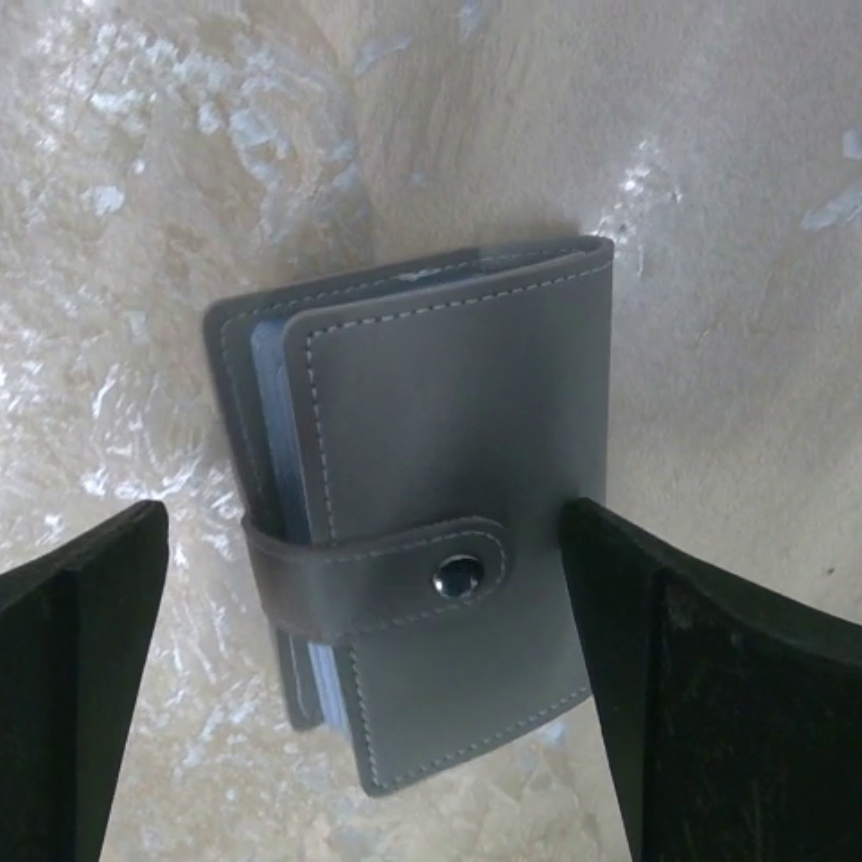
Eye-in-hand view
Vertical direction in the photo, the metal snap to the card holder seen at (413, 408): up.
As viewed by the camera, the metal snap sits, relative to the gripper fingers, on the right.
